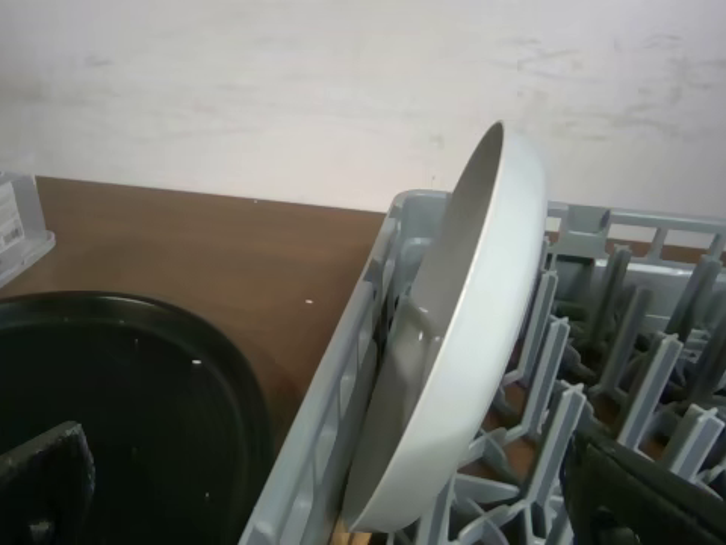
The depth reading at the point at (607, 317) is 39.3 cm.
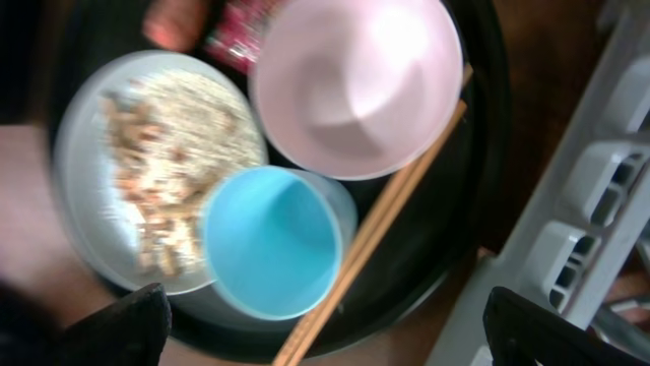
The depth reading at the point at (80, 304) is 30.5 cm.
